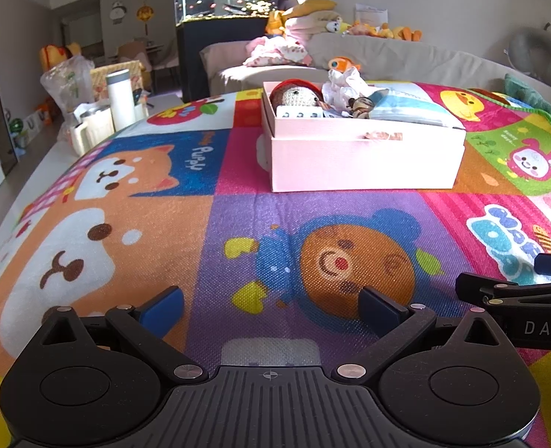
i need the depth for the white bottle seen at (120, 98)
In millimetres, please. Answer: 560 mm
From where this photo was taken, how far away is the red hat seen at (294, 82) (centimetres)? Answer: 32.0 cm
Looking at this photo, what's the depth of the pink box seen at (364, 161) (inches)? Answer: 9.1 in
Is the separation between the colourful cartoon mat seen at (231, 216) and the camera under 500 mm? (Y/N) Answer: Y
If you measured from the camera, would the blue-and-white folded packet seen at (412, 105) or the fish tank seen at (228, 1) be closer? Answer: the blue-and-white folded packet
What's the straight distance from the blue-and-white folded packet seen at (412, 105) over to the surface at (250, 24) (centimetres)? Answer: 228.8 cm
